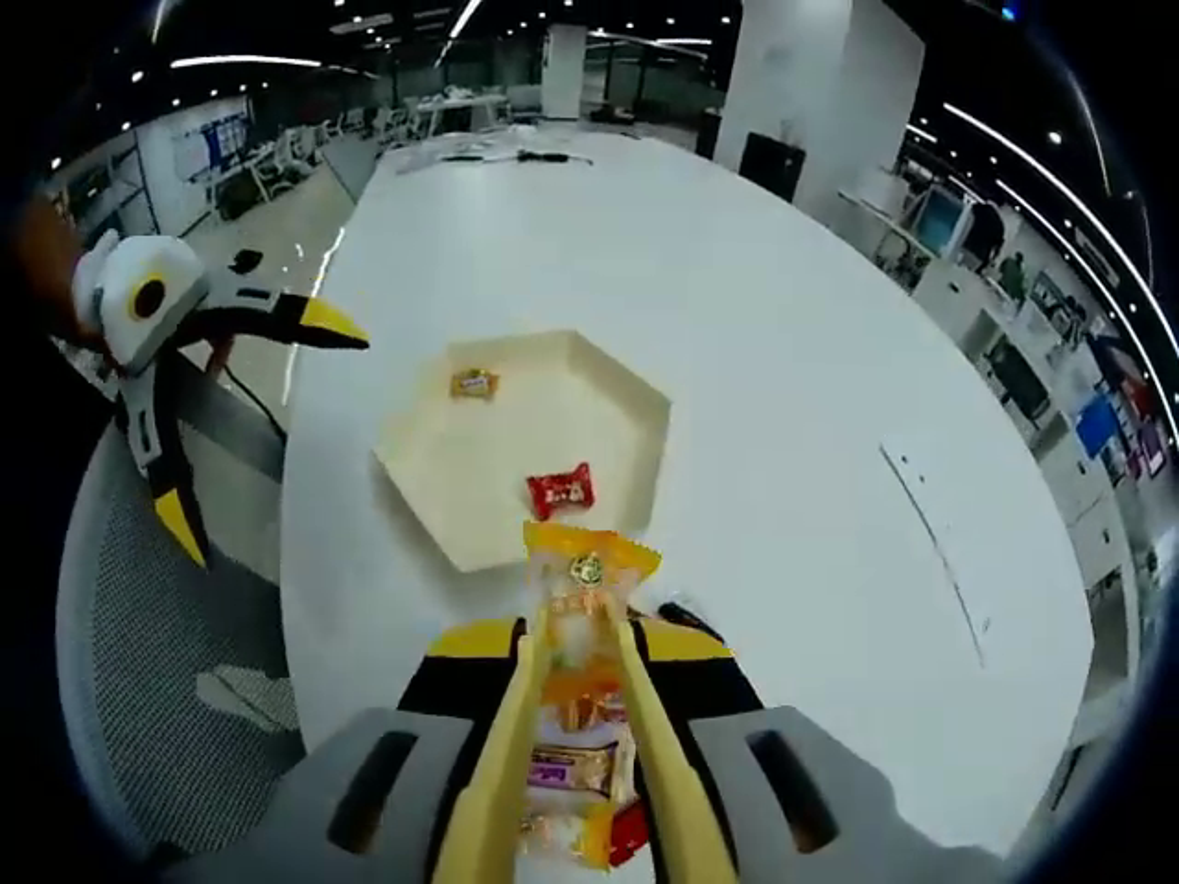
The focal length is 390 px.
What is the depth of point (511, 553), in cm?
24.6
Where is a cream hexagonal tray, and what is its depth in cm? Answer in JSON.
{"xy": [566, 406], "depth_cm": 32.2}
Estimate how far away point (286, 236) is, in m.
2.542
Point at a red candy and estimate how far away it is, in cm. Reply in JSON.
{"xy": [562, 488], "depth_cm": 25.8}
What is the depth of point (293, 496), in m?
0.254
